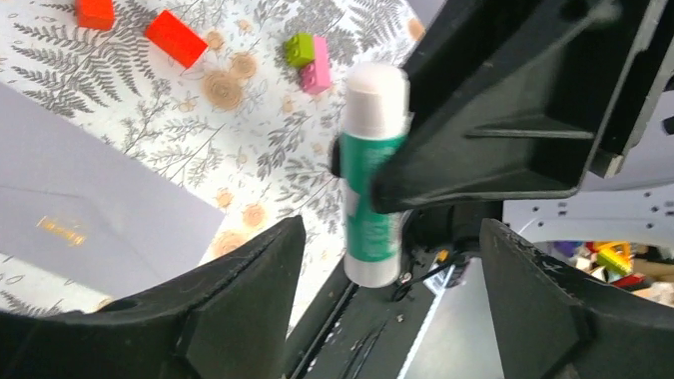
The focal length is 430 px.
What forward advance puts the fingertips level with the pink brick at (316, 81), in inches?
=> 13.2 in
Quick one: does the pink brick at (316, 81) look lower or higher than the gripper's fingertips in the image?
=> Higher
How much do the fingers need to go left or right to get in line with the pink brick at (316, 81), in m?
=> Left by 0.095 m
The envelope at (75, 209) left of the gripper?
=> Yes
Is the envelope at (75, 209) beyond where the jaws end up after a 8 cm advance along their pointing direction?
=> Yes
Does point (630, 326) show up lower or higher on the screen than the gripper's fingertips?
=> Lower
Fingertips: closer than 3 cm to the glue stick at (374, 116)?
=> No
